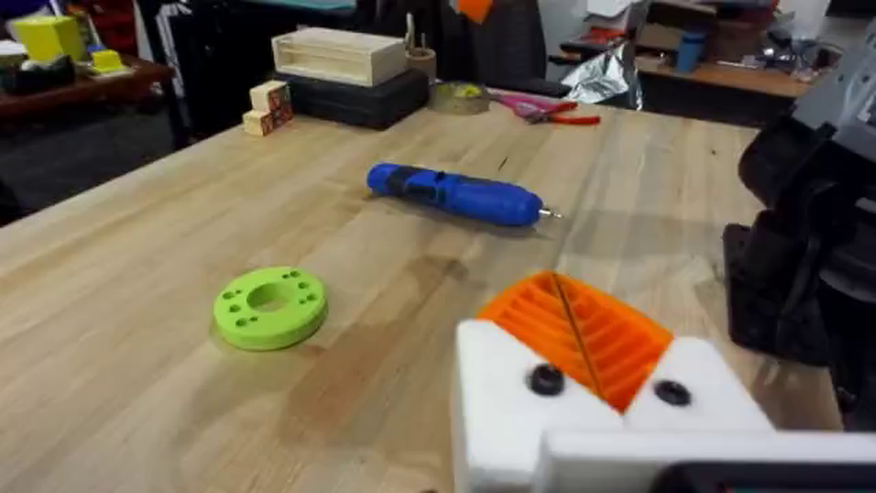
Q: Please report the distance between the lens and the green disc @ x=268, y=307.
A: 42.3 centimetres.
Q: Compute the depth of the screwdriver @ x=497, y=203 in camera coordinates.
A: 52.5 centimetres.
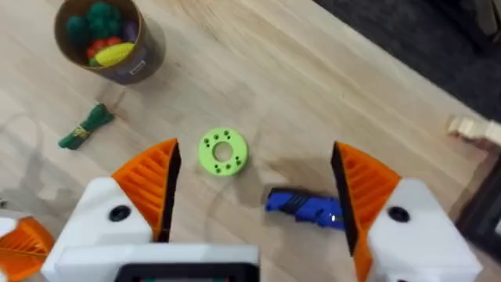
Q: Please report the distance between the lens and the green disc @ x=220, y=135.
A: 51.2 centimetres.
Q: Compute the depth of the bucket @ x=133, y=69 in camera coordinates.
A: 49.2 centimetres.
